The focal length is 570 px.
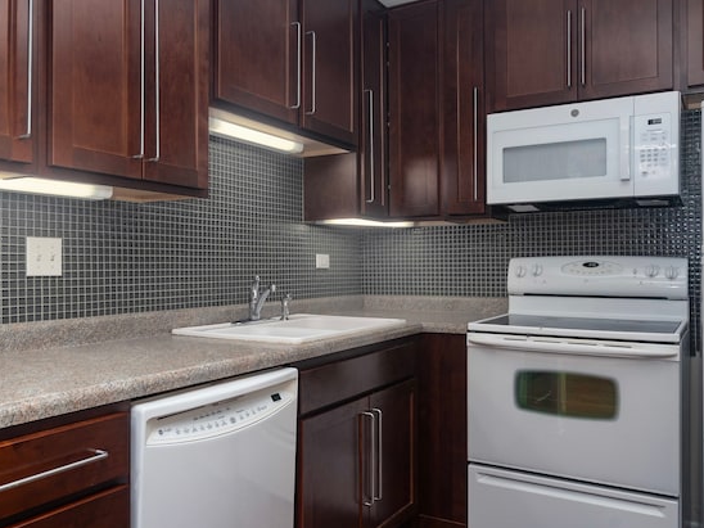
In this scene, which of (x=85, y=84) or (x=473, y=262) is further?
(x=473, y=262)

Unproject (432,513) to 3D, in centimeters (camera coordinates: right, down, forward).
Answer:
(33, 104, 240)

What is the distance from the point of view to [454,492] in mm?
2352

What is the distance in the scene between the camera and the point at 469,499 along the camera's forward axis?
2.26 m

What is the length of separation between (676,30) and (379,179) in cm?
132

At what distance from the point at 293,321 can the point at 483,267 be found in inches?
41.4

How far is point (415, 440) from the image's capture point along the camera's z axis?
2374mm

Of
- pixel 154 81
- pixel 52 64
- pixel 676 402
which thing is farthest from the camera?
pixel 676 402

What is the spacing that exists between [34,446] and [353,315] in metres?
1.87

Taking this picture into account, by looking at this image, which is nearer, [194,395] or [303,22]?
[194,395]

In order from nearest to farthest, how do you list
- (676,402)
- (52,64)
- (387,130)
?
(52,64) < (676,402) < (387,130)

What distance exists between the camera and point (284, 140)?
7.69ft

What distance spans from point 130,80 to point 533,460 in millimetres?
1839

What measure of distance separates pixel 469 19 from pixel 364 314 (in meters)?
1.45

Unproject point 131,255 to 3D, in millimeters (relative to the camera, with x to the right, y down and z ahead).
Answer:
(-716, -29, 1855)

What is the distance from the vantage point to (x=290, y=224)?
8.72 feet

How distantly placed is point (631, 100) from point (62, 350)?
7.14ft

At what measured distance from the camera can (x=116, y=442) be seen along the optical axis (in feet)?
3.74

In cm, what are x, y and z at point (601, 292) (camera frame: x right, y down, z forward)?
(105, 12, 244)

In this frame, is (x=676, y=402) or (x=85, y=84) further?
(x=676, y=402)

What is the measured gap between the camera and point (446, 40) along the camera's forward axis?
8.76ft

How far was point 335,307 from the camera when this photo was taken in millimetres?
2942

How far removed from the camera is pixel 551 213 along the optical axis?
2734 mm
